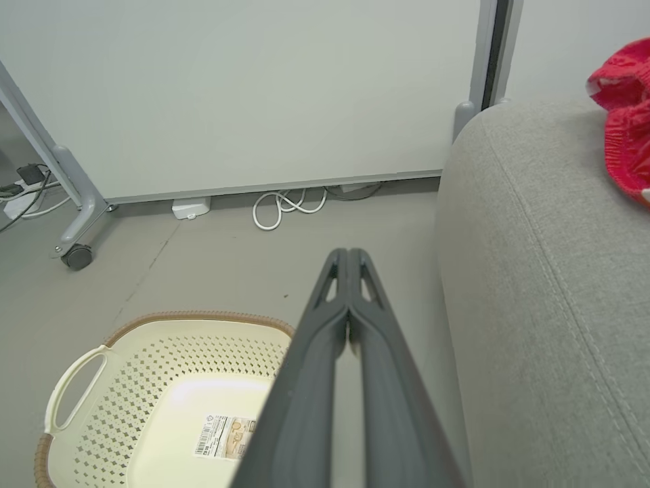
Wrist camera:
<question>The point at 288,285 — depth? Give it in centimetres. Spell it out.</question>
<answer>seventy centimetres</answer>
<question>How far away from the viewer does the paper label near 225,438 sit? Give it in centimetres. Spell it out.</question>
<answer>forty-nine centimetres</answer>
<question>Camera-to-basket near 190,316 range? Give it in centimetres. Spell it out.</question>
<answer>forty-eight centimetres</answer>
<question>From the camera, how far is the point at 435,293? Give it in centimetres. Spell it out.</question>
<answer>sixty-two centimetres</answer>
<question>Is the distance from the camera to the point at 585,417 smaller than the distance from the camera to the point at 267,361?</question>
<answer>yes</answer>
